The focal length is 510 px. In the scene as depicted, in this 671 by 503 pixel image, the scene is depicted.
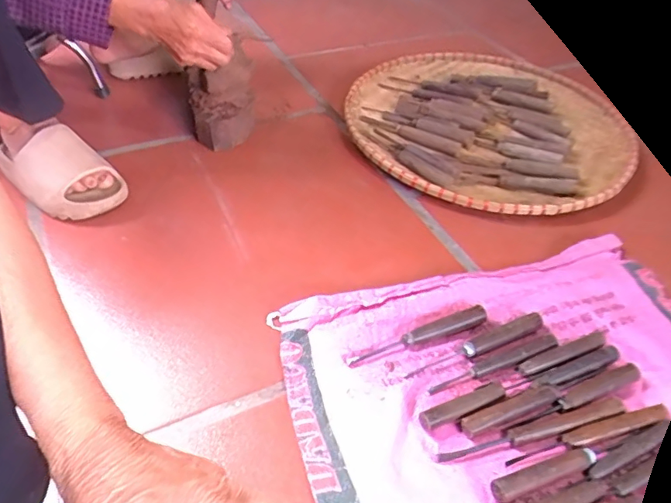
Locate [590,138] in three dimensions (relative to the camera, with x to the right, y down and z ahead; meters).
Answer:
(0.445, -0.197, 0.896)

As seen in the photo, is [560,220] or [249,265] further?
[560,220]

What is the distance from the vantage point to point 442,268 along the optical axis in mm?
656

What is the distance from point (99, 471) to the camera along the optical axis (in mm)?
268

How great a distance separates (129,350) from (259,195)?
0.958 ft

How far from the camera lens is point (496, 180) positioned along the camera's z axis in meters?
0.790

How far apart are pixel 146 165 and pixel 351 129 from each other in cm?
33.4

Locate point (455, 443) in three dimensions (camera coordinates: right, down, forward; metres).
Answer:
(0.118, 0.188, 0.503)

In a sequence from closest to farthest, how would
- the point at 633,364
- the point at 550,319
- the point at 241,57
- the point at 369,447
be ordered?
the point at 369,447 → the point at 633,364 → the point at 550,319 → the point at 241,57

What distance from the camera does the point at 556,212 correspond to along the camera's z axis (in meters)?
0.721

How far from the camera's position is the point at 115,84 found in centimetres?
96.5

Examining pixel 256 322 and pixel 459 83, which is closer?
pixel 256 322

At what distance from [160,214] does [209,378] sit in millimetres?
284

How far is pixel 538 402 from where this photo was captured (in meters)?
0.527

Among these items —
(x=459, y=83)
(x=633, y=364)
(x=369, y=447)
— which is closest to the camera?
(x=369, y=447)

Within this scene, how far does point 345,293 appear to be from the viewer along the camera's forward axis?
61.0 cm

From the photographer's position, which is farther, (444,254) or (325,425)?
(444,254)

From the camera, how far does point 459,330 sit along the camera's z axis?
592 mm

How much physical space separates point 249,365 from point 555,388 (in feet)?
1.069

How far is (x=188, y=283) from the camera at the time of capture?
0.644 m

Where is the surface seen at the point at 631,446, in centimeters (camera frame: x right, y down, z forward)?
(28.5, 18.8, 49.5)

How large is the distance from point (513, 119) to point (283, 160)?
40.1 cm

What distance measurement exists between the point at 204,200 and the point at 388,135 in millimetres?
330
